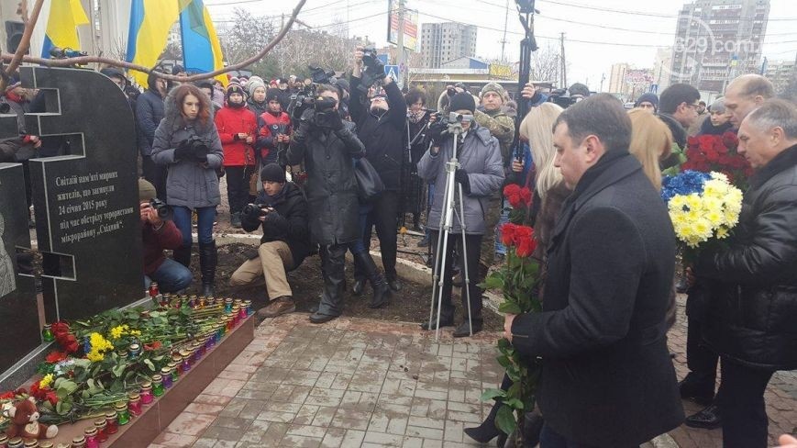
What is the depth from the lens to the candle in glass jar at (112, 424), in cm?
305.2
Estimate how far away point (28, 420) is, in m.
2.881
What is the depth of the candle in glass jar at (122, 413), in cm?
313.8
